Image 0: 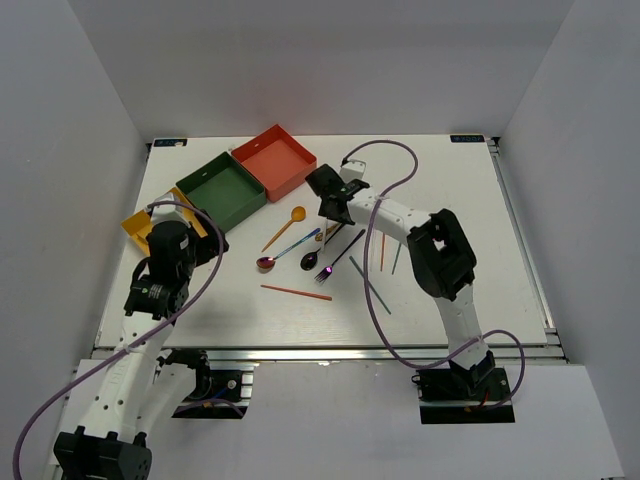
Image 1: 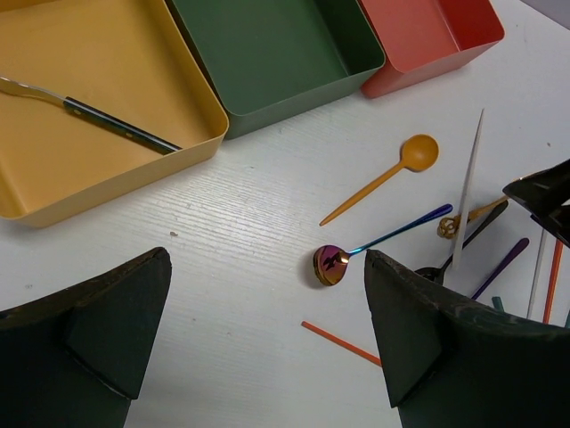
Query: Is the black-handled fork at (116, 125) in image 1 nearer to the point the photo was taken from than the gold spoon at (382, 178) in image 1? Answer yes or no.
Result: Yes
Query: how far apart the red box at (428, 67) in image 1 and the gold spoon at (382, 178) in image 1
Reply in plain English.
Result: roughly 13.3 cm
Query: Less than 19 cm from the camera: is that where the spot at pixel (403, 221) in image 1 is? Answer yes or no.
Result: No
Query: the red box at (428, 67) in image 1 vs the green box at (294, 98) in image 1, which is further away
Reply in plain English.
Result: The red box, by depth.
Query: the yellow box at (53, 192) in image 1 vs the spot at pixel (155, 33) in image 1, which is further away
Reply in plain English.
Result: The spot at pixel (155, 33) in image 1 is farther.
